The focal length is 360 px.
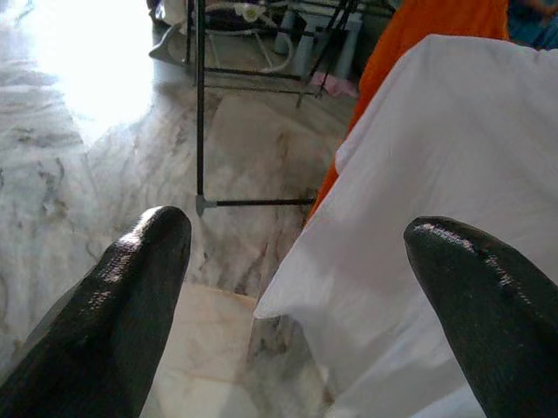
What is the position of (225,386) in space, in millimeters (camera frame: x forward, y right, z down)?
(728, -122, 372)

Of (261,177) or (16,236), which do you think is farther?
(261,177)

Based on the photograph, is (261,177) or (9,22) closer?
(261,177)

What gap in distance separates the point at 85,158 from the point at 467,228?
1.17 metres

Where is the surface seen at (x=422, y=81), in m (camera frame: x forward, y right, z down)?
(0.416, 0.163, -0.148)

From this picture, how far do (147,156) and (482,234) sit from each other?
115.9 centimetres

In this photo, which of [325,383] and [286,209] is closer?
[325,383]

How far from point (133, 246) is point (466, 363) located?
0.08 meters

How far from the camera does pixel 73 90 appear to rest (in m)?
1.26

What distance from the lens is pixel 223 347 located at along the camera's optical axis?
2.565 ft

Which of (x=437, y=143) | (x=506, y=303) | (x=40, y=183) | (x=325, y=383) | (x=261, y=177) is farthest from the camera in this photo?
(x=261, y=177)

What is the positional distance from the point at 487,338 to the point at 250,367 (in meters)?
0.78

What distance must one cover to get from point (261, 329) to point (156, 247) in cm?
80.3

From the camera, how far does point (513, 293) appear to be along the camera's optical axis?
0.213 feet

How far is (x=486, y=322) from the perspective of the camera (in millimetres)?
71

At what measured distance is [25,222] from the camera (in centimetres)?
86.3

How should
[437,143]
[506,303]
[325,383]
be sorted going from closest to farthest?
1. [506,303]
2. [437,143]
3. [325,383]

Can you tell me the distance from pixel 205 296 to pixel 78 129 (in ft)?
2.35

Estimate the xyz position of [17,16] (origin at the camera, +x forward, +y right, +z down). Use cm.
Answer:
(149.3, -113.2, -80.8)

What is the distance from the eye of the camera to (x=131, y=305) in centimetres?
6.5

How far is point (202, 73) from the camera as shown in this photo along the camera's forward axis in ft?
2.77

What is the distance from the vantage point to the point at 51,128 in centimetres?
109.9

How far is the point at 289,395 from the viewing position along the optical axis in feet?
2.46
